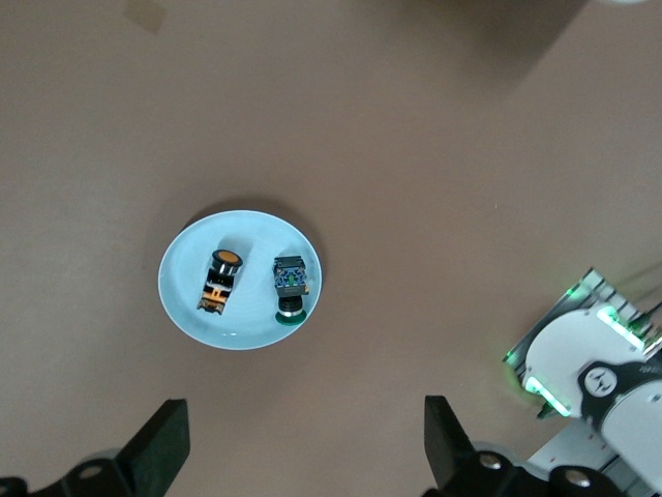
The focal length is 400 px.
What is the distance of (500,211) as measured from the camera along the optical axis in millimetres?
513

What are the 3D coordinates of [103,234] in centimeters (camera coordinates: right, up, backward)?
(-24.6, 2.0, -42.6)

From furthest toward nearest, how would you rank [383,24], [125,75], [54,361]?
[54,361], [383,24], [125,75]

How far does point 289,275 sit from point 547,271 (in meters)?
0.378

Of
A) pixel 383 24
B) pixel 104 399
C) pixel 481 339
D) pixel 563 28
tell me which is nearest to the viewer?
pixel 383 24

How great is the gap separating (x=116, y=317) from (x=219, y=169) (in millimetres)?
219

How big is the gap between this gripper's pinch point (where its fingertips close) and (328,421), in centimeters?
49.6

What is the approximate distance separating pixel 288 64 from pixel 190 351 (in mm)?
361

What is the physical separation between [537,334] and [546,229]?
18.5cm

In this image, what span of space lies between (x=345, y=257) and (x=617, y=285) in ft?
1.458

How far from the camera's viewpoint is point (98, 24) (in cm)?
34.6

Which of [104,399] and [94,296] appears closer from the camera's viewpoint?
[94,296]

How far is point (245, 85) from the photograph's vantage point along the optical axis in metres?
0.390

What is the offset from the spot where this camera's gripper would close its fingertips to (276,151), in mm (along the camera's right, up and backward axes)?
(-51, 169, -260)

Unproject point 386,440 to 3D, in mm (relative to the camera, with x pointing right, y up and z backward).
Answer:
(87, -313, -666)

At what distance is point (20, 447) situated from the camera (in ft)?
1.721

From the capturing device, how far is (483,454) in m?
0.107

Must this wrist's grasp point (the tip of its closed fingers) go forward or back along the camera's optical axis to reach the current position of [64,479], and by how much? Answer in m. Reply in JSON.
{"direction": "back", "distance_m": 0.064}

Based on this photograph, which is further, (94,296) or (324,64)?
(94,296)

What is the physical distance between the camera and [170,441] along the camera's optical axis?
0.134 meters

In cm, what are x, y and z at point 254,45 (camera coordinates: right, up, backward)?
(-7.5, 19.6, -37.7)

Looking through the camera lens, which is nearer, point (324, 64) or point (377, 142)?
point (324, 64)

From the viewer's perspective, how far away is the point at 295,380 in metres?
0.568

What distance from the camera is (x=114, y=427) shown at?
541 millimetres

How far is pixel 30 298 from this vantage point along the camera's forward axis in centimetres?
44.0

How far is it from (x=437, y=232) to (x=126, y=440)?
51.2 cm

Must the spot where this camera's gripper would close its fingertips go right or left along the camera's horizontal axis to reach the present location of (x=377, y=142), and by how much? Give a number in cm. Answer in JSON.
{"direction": "right", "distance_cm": 5.7}
